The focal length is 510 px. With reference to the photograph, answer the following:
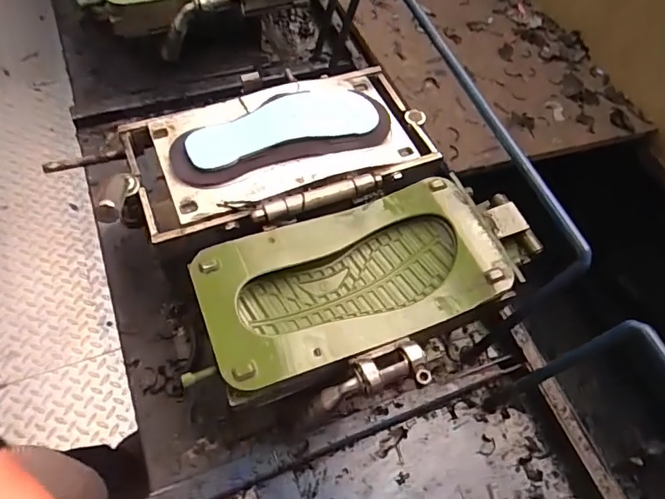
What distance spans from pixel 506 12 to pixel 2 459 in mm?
1281

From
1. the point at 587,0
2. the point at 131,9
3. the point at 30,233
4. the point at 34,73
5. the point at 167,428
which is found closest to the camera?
the point at 167,428

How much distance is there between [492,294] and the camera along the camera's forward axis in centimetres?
55.7

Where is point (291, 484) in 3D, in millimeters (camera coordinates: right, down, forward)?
(-49, 277, 609)

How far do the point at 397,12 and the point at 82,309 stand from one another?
1097 millimetres

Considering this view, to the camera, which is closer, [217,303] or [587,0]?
[217,303]

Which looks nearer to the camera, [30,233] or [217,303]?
[217,303]

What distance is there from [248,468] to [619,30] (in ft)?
3.93

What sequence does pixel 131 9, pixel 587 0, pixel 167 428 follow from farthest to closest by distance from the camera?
pixel 587 0 → pixel 131 9 → pixel 167 428

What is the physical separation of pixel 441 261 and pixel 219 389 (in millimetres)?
321

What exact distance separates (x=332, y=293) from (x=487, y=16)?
910 millimetres

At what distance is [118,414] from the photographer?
4.133ft

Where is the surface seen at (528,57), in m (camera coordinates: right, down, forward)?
(0.416, -0.407, 1.093)

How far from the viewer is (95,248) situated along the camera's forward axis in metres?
1.48

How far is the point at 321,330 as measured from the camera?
53.8 centimetres

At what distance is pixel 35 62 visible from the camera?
1.85m

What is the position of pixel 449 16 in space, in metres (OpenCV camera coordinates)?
(0.260, -0.518, 1.144)

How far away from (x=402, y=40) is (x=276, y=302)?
693 millimetres

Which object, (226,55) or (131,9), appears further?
(226,55)

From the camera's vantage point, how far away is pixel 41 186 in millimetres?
1571

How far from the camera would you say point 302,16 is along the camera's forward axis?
3.433 ft

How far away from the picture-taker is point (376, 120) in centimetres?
67.3

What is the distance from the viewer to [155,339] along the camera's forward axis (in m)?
0.68
